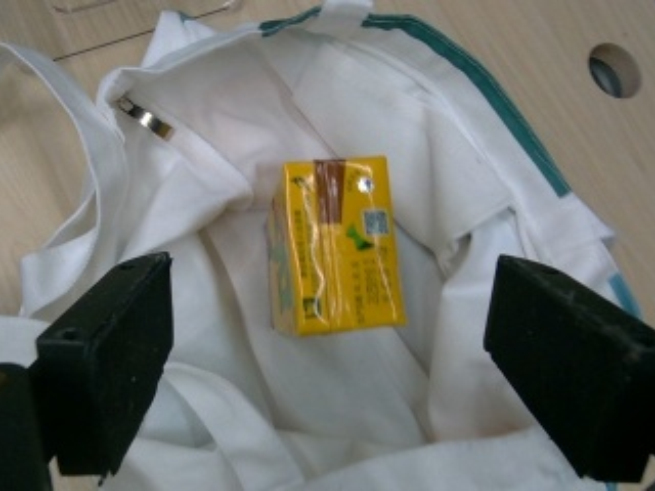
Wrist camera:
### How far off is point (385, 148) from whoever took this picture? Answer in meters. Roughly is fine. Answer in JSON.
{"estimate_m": 0.26}

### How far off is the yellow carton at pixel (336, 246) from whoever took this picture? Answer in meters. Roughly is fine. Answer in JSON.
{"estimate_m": 0.16}

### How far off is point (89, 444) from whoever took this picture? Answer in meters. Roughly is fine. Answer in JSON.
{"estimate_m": 0.06}

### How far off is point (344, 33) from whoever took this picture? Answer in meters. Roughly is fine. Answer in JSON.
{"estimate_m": 0.24}

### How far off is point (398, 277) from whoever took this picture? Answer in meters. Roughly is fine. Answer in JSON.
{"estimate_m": 0.16}

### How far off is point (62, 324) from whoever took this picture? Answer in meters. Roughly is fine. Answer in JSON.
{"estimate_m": 0.06}

